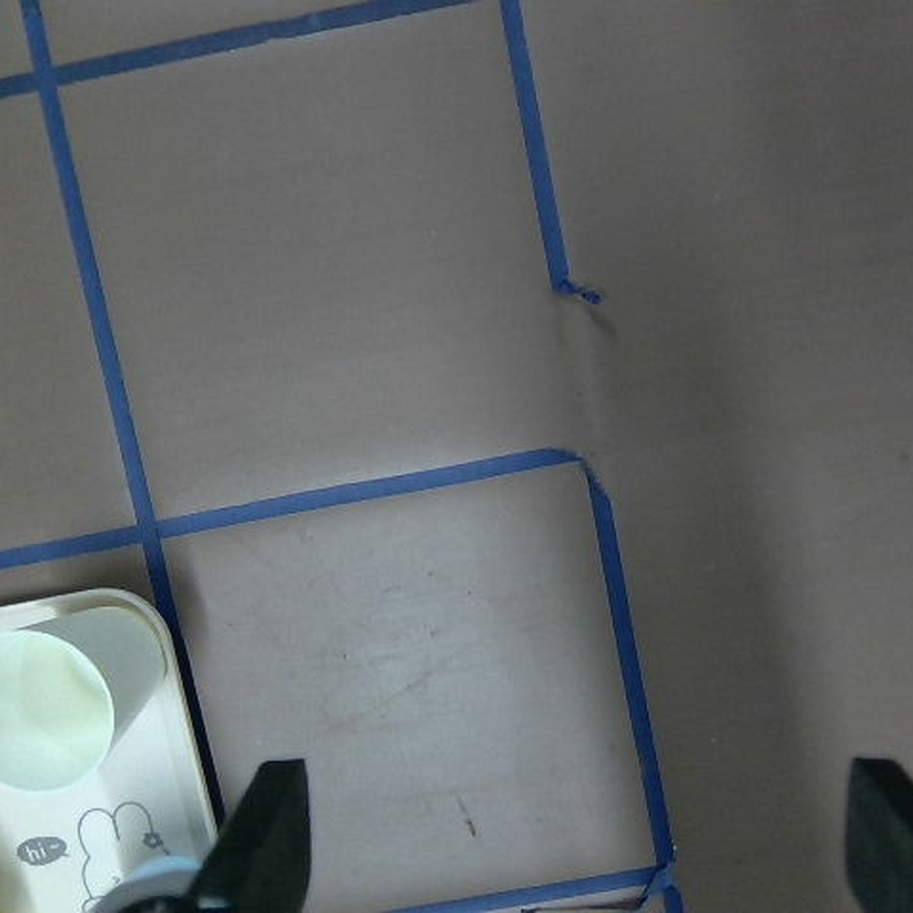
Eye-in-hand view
Operator: How deep is the cup at <50, 693> relative to the fingertips, in the gripper's pointing direction? No need to be exact.
Robot: I'd say 273 mm.
Operator: How far must I translate sideways so my jaws align with the cup at <50, 693>? No need to be exact.
Robot: That's 248 mm left.
